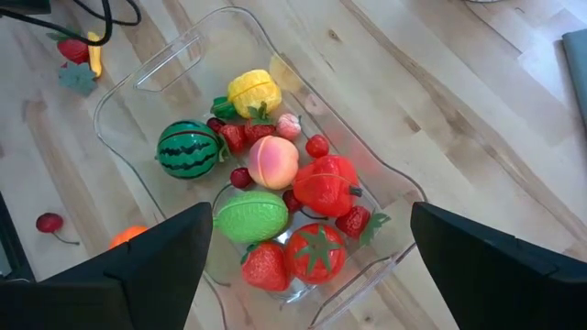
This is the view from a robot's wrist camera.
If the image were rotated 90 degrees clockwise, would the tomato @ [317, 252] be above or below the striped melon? Below.
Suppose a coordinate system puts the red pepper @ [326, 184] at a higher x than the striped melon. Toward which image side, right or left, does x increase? Right.
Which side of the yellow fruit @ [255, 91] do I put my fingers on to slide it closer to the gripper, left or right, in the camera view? Left.
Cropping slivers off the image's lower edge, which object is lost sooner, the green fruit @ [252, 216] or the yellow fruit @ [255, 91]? The green fruit.
